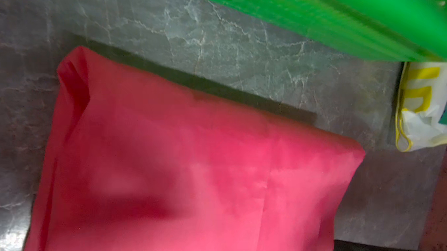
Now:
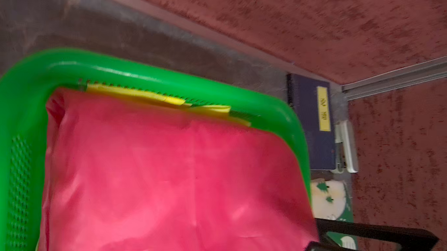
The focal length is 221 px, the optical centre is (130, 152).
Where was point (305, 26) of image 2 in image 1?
out of view
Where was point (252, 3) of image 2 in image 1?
out of view
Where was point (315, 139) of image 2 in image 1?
out of view
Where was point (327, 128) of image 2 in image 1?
out of view
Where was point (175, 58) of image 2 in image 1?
out of view
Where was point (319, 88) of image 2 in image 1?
out of view
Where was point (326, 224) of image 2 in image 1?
moved
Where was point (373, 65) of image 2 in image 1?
out of view
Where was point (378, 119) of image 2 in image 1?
out of view
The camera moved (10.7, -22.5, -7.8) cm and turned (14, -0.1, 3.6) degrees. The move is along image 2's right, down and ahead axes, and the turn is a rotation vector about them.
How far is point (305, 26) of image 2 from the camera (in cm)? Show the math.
In image 1: out of view, so can't triangulate
Depth: about 39.5 cm
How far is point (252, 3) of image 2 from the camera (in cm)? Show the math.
In image 1: out of view, so can't triangulate
Depth: about 35.1 cm
